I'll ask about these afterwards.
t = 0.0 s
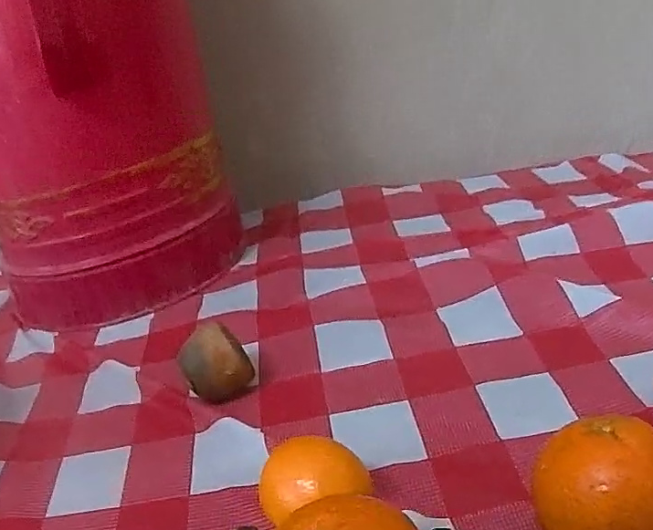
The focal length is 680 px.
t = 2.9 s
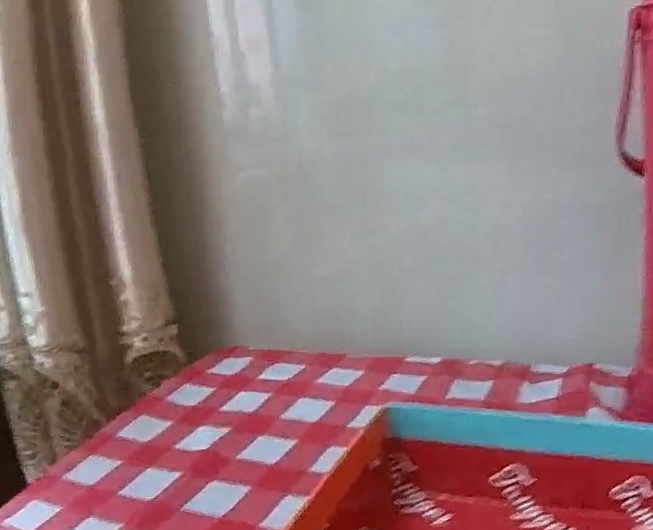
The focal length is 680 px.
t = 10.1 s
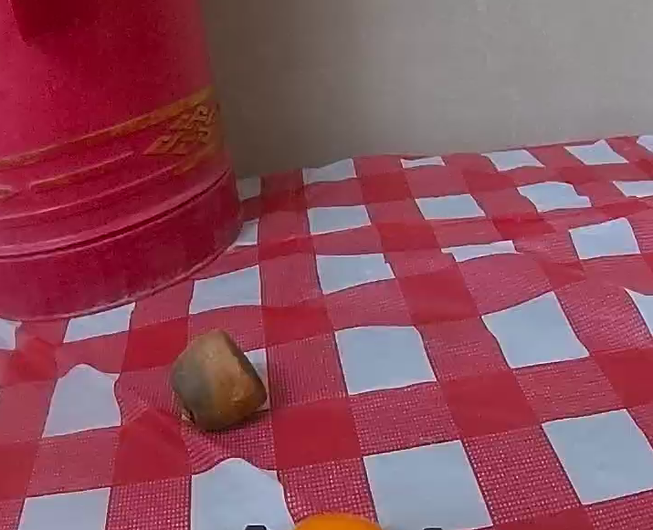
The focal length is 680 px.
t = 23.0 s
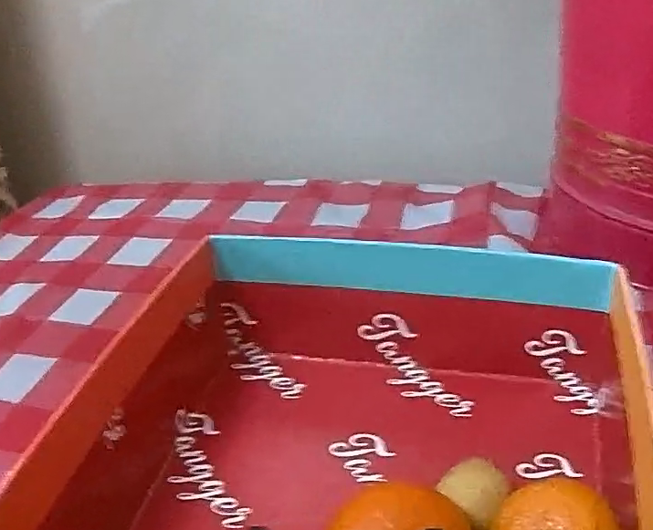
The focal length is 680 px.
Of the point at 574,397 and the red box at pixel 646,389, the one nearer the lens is the red box at pixel 646,389.
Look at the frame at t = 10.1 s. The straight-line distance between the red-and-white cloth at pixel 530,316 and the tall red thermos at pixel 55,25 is 21 cm.
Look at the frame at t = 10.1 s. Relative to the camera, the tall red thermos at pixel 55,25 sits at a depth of 24 cm.
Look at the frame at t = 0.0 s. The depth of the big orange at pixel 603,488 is 15 cm.
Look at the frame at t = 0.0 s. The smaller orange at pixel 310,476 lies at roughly 18 cm from the camera.
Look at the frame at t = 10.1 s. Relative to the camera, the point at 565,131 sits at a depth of 44 cm.
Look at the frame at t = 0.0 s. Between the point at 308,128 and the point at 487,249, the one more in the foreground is the point at 487,249.
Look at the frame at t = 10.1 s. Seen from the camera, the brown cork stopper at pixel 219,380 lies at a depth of 20 cm.
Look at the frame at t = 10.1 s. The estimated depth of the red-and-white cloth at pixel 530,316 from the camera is 25 cm.
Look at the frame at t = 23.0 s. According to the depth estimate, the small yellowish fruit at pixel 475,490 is 19 cm from the camera.
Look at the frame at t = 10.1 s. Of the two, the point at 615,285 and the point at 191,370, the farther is the point at 615,285.
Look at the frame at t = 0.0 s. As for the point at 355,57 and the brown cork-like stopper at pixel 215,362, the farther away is the point at 355,57.
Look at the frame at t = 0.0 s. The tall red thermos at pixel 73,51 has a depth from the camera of 29 cm.
